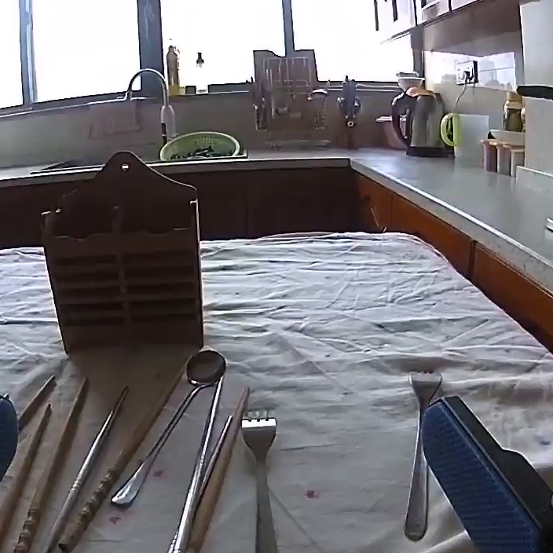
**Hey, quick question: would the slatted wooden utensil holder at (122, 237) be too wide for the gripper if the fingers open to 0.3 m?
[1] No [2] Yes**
[1] No

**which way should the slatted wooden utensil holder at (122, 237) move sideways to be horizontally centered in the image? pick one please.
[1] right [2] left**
[1] right

